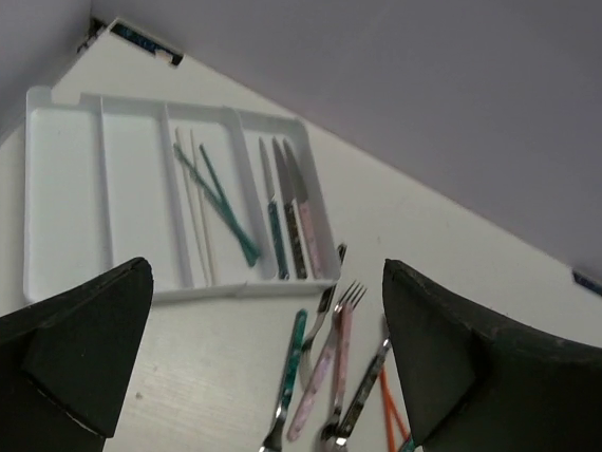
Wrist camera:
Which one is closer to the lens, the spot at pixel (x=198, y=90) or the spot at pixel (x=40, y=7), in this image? the spot at pixel (x=40, y=7)
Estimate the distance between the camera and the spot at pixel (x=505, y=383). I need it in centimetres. 6.8 cm
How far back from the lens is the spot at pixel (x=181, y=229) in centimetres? 49.3 cm
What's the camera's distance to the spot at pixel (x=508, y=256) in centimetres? 79.9 cm
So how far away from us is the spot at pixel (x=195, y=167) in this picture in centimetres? 55.0 cm
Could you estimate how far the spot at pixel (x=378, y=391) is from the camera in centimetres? 53.0 cm
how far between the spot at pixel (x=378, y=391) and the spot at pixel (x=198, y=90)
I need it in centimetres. 49.7 cm
